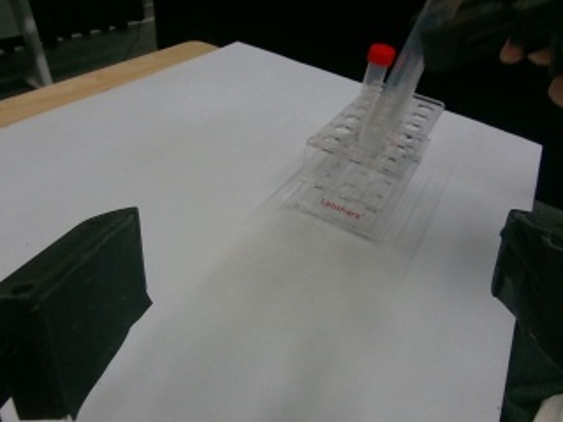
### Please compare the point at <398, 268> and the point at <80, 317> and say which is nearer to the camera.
the point at <80, 317>

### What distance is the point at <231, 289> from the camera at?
approximately 27.7 cm

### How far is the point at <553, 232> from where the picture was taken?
approximately 7.8 cm

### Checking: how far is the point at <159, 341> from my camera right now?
approximately 24.0 cm

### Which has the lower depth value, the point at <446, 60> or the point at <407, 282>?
the point at <446, 60>

